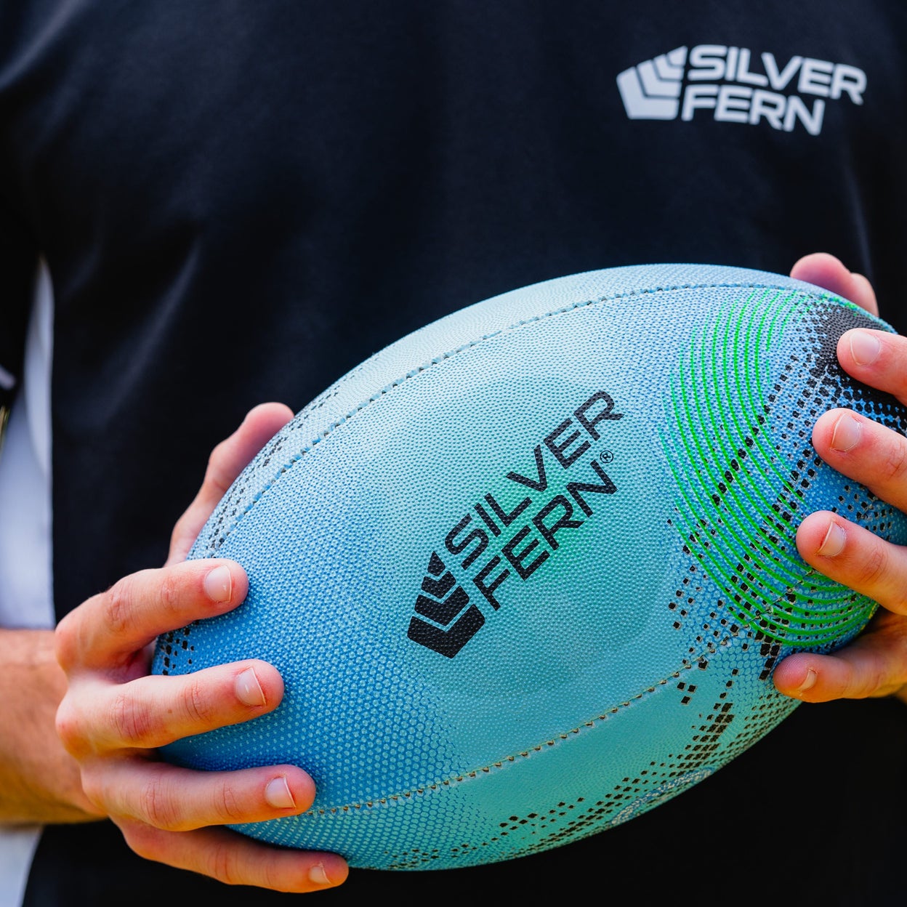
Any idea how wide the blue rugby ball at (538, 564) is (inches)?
about 7.2 in
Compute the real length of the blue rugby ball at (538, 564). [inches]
about 10.9 in
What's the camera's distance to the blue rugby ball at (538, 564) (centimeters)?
about 54.7 cm
